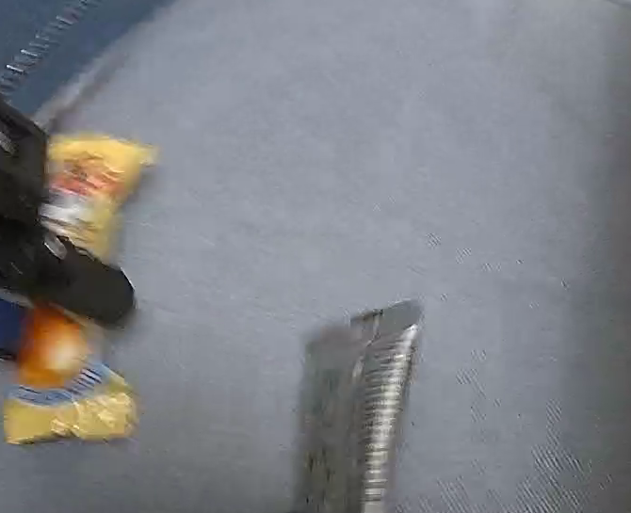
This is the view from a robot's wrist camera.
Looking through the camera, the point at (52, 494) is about 18.3 cm away.
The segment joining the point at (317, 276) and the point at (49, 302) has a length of 8.3 cm.
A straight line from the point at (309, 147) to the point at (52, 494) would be 15.6 cm long.
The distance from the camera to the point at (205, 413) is 19.5 cm.
